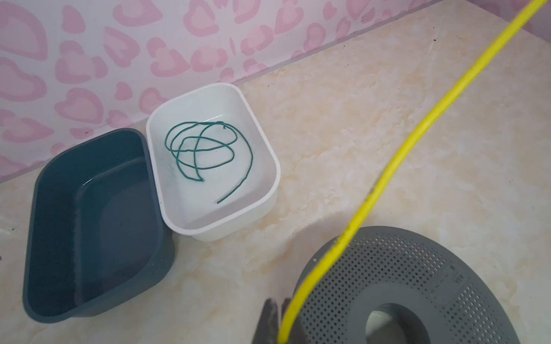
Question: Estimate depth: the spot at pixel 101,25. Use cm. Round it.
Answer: roughly 40 cm

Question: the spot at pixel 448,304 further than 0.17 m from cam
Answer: yep

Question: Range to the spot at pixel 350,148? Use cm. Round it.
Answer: roughly 42 cm

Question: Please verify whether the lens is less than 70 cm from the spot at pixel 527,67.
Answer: yep

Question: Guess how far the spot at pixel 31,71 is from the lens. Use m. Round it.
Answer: roughly 0.40 m

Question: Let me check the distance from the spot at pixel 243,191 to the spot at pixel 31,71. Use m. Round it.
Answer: roughly 0.38 m

